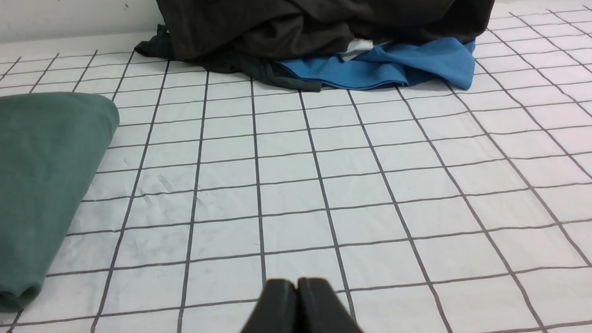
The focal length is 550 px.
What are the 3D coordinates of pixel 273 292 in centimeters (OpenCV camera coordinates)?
(-0.4, 2.5, 10.6)

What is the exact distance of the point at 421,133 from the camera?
18.45 inches

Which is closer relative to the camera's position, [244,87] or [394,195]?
[394,195]

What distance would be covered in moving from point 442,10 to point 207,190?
1.079ft

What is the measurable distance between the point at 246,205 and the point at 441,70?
0.250 meters

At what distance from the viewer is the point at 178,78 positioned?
0.601 metres

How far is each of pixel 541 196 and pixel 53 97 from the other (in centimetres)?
37.2

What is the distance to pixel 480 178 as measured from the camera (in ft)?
1.339

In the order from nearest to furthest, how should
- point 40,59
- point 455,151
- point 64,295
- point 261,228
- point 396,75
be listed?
point 64,295
point 261,228
point 455,151
point 396,75
point 40,59

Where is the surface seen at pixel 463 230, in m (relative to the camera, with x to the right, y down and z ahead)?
(0.109, 0.042, 0.361)

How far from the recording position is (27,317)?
31.7cm

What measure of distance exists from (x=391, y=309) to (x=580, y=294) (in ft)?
0.345

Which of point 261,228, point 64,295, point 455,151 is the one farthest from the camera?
point 455,151

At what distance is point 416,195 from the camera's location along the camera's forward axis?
395 mm

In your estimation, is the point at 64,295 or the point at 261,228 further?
the point at 261,228

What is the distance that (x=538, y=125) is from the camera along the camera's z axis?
47.1cm

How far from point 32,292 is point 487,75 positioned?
0.456 m

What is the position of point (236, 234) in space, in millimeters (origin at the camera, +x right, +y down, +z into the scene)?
(-40, 46, 370)

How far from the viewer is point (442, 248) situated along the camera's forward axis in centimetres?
34.7

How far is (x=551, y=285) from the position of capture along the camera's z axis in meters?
0.317

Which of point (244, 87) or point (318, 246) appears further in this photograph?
point (244, 87)

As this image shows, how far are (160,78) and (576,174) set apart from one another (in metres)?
0.414

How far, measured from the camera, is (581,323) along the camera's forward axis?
293 mm
